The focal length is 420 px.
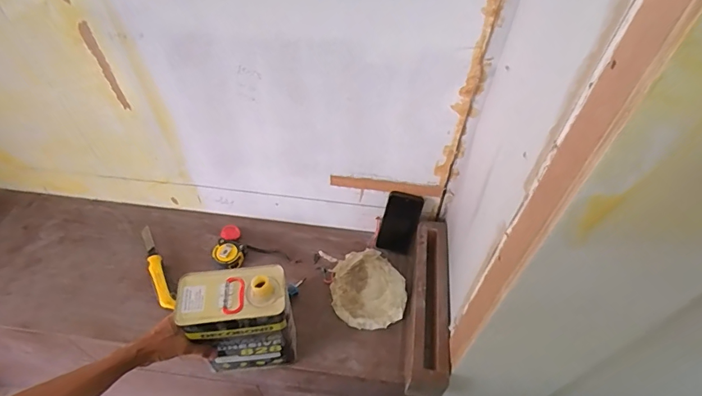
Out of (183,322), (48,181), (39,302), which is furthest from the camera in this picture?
(48,181)

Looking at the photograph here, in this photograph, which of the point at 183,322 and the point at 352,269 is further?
the point at 352,269

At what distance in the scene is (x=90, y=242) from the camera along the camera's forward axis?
1019 mm

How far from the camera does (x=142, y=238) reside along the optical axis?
1.005 metres

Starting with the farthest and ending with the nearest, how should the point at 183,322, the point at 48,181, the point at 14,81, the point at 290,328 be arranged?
the point at 48,181
the point at 14,81
the point at 290,328
the point at 183,322

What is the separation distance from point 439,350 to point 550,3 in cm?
59.5

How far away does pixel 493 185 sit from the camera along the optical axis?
0.627 m

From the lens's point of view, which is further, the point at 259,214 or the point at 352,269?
the point at 259,214

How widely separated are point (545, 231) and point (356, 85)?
0.436 meters

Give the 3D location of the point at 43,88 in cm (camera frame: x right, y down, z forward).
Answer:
(-61.9, -22.1, 84.3)

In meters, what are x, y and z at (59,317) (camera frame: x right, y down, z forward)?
(-0.635, 0.260, 0.911)

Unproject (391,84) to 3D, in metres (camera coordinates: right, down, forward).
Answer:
(0.070, -0.194, 0.720)

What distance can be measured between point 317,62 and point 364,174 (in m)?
0.276

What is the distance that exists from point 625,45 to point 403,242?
769mm

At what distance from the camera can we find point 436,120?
0.769 m

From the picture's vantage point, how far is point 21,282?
0.970 meters

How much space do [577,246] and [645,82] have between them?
0.175 metres

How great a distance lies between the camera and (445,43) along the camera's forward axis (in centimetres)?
64.8

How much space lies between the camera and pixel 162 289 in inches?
36.71

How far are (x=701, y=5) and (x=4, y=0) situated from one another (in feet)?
2.967

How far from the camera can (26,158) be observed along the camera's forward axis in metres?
1.020

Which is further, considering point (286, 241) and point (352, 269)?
point (286, 241)

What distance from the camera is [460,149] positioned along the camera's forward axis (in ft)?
2.685
